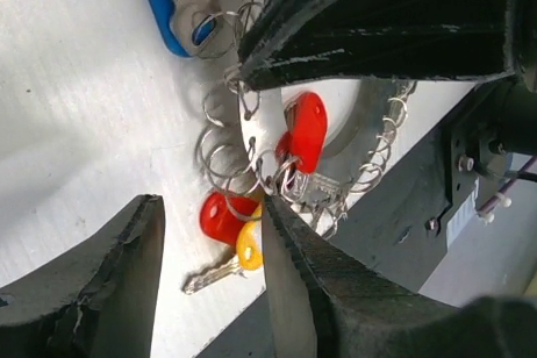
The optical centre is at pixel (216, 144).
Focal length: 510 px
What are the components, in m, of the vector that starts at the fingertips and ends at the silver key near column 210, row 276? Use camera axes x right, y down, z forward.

(-0.001, 0.039, 0.075)

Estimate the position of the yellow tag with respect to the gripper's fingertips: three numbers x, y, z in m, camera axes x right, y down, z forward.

(0.016, 0.024, 0.075)

